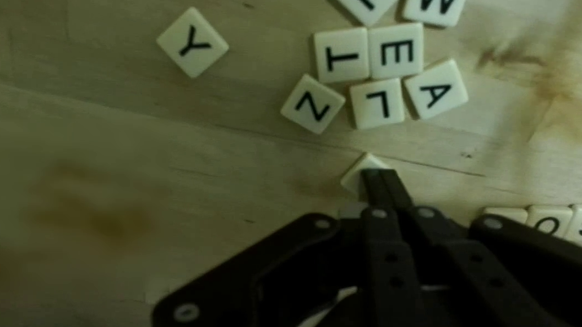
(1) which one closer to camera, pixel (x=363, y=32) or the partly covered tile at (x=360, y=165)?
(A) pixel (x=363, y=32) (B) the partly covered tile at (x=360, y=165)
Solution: (A)
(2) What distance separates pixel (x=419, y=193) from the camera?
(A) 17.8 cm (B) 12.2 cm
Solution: (A)
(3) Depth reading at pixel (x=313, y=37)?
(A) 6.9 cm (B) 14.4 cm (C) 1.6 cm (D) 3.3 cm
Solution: (B)
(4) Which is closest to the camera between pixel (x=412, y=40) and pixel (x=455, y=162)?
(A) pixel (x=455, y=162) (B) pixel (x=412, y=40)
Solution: (B)
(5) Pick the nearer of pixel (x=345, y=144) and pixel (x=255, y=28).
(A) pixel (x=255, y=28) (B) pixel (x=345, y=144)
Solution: (A)
